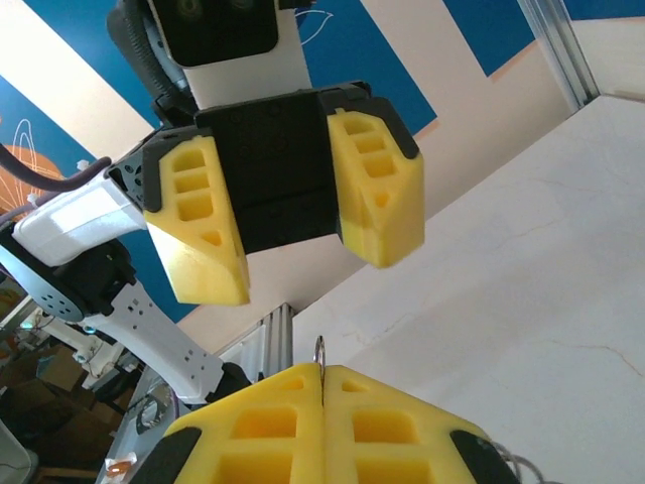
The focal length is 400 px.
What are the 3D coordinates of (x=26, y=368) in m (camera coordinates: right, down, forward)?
(-2.008, 0.865, 2.679)

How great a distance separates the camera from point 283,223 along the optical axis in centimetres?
18.6

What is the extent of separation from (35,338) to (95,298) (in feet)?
10.091

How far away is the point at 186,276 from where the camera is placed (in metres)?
0.119

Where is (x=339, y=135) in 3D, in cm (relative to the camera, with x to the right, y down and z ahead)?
(0.7, -3.8, 14.1)

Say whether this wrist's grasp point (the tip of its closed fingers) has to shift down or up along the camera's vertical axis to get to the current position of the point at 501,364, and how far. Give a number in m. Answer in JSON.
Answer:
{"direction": "down", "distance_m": 0.107}

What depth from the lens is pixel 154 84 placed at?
0.235 metres

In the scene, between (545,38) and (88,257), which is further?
(545,38)

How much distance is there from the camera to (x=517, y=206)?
2.039ft

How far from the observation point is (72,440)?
2.661m

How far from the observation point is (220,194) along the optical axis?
4.94 inches

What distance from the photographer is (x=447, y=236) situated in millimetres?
685

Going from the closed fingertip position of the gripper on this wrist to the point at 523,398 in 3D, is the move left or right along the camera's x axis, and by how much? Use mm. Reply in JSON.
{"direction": "right", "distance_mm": 209}

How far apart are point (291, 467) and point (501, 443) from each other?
0.419 m

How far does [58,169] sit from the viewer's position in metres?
0.739

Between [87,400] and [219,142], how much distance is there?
3127 mm

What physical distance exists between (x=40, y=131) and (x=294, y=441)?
0.847 metres

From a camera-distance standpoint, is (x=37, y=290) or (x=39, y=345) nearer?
(x=37, y=290)

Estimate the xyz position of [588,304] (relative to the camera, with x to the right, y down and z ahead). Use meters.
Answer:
(0.296, 0.068, 0.433)

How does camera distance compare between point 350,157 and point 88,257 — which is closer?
point 350,157

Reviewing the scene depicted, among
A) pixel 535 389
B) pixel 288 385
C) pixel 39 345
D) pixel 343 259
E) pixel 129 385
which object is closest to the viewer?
pixel 288 385

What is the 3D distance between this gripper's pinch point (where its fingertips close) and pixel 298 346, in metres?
0.681

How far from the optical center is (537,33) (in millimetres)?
682

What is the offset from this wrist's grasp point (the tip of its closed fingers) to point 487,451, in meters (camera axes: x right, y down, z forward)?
(0.023, -0.003, -0.036)

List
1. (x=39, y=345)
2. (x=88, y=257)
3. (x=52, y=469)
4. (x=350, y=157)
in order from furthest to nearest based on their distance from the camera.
(x=39, y=345), (x=52, y=469), (x=88, y=257), (x=350, y=157)

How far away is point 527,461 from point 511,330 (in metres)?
0.152

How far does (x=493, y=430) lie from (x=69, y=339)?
1.371 m
